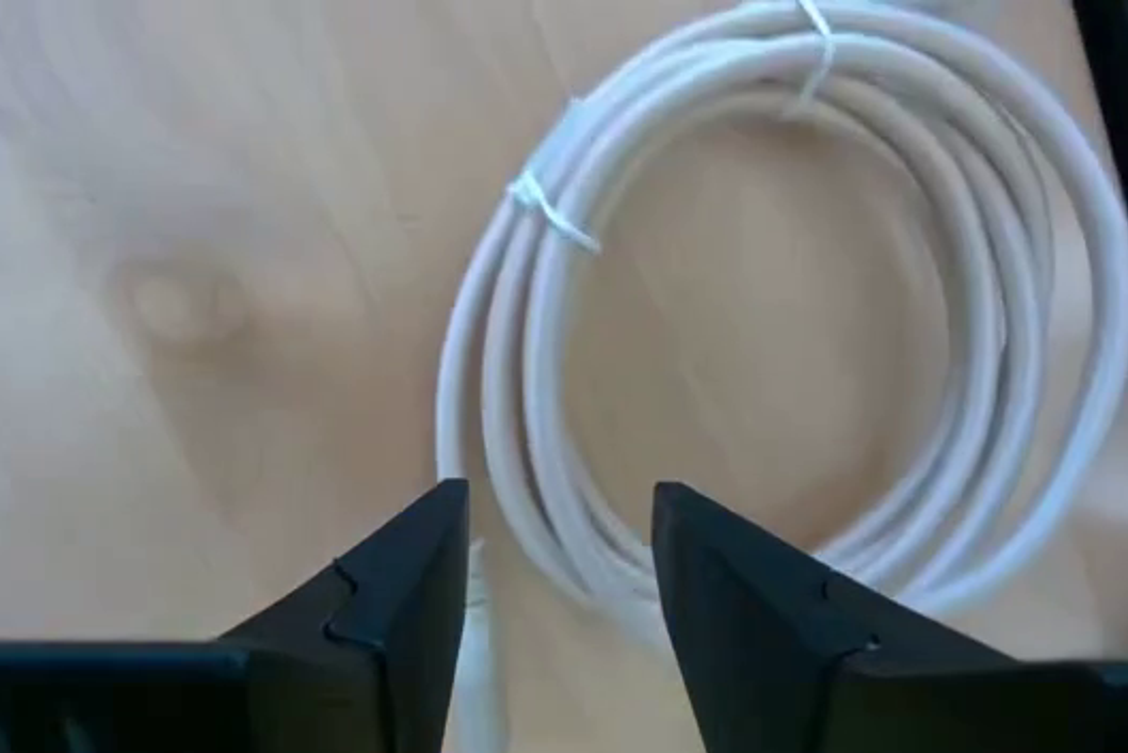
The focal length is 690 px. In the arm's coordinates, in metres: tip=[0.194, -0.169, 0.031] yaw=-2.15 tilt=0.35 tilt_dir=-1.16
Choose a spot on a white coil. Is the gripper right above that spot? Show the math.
White coil: pixel (787, 321)
Going straight down, the gripper lands at: (517, 478)
Error right in the picture ≈ 0.070 m
Error up in the picture ≈ 0.032 m
Picture right, in the arm's axes = (cos(yaw), sin(yaw)) = (cos(-2.15), sin(-2.15)) = (-0.547, -0.837)
Picture up, in the arm's axes = (-sin(yaw), cos(yaw)) = (0.837, -0.547)
Move = error right × picture right + error up × picture up = 0.070 × (-0.547, -0.837) + 0.032 × (0.837, -0.547) = (-0.012, -0.076) m
New position = tip + move = (0.194, -0.169) + (-0.012, -0.076) = (0.182, -0.245) m
Distance to move = √((-0.012)² + (-0.076)²) = 0.077 m
Lined up (within 0.02 m)? 0.077 ≥ 0.02, so no
